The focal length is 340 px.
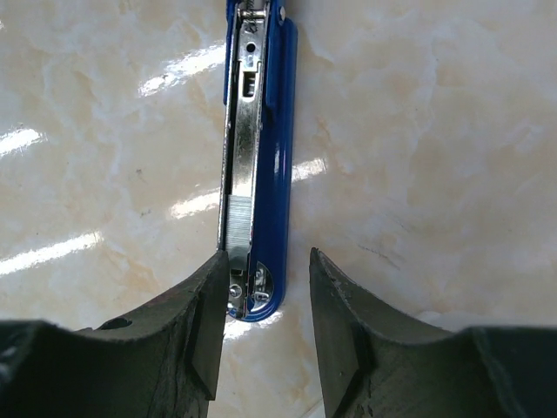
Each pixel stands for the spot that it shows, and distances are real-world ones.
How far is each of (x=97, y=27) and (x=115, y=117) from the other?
51 millimetres

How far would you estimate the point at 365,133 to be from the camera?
0.166 metres

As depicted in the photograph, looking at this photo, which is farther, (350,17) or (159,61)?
(159,61)

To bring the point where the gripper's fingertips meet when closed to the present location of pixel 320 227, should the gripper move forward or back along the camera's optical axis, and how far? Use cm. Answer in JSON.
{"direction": "forward", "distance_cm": 2.5}

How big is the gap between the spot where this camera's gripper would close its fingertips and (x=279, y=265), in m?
0.024

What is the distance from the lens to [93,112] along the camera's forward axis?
0.194 m

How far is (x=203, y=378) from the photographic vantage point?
8.9 cm

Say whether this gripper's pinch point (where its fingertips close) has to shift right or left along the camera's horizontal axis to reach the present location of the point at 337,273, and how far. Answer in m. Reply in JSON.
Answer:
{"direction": "right", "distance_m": 0.024}

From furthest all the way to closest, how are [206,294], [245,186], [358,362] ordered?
[245,186]
[206,294]
[358,362]

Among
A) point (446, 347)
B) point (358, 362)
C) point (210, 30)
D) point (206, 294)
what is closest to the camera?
point (446, 347)

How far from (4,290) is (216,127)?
175mm

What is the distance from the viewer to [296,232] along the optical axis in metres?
0.177

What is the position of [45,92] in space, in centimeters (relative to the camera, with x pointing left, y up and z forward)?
(13.7, 7.0, 19.9)

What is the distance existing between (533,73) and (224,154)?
143 mm

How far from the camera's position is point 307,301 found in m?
0.179

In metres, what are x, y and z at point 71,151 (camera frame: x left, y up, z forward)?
(0.121, 0.036, 0.198)

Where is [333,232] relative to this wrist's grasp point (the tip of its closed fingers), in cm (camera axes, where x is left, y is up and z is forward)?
(-3.2, 0.9, 2.4)

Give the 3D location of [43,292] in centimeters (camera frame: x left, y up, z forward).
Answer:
(14.7, -5.0, 21.0)

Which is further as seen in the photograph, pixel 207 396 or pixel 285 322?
pixel 285 322

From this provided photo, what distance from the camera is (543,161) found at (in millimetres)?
153

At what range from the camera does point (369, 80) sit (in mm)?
164

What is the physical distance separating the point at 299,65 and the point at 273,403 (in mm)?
180

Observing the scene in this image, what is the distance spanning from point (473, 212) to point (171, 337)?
149 mm

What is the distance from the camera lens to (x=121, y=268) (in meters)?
0.198

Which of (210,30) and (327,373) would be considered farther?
(210,30)

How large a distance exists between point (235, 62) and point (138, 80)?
7.0 cm

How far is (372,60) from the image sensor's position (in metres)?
0.163
